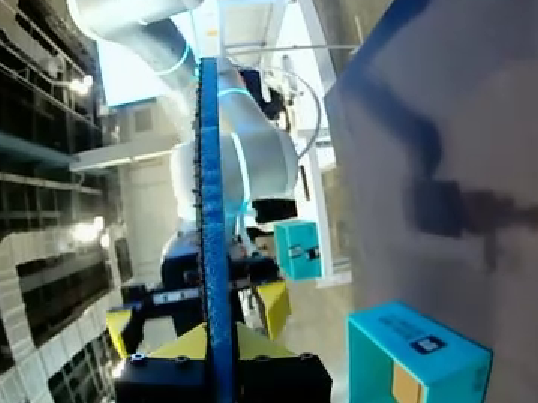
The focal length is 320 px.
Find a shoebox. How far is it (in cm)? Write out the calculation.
Pixel: (297, 240)
Opposite edges: (294, 221), (301, 279)
Size in the image = sqrt((301 - 294)^2 + (279 - 221)^2) = 58 px
Real size ≈ 29.8 cm
Distance from the camera = focal length * real size / size in the image = 320 * 29.8 / 58 = 164.4 cm
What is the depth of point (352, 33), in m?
2.025
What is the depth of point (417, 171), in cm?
54.3
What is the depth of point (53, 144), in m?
6.740
